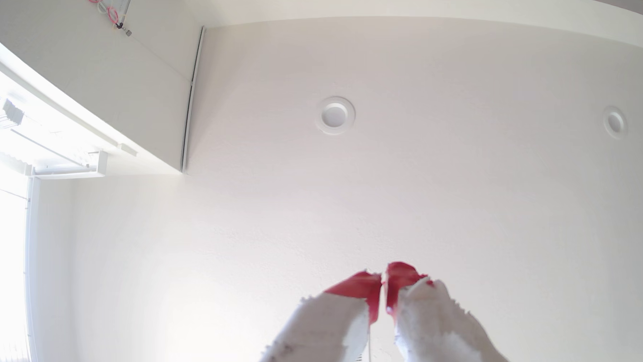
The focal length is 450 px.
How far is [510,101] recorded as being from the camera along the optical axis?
2.387 feet

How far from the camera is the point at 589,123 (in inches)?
27.42

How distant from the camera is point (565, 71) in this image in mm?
726

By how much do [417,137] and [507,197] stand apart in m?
0.186

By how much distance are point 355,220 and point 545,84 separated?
444 mm

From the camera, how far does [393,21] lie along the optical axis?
0.797 m

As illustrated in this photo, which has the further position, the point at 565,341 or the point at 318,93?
the point at 318,93

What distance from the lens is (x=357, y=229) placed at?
71.4 cm

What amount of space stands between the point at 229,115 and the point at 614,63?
802 millimetres

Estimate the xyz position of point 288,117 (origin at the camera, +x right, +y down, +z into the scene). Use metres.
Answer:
(-0.058, -0.113, 0.777)

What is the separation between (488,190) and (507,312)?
0.689 ft

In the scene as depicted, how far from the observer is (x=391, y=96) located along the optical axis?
2.490 feet

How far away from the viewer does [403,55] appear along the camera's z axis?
0.776 meters

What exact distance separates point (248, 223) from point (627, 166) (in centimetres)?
72.2

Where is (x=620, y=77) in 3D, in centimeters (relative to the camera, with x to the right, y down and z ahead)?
(62.5, -22.4, 70.5)

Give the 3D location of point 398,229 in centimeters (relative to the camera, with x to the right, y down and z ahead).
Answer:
(12.3, 7.8, 70.7)

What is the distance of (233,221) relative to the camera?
2.451ft

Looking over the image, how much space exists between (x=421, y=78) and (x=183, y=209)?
1.604 feet

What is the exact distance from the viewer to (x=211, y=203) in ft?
2.496
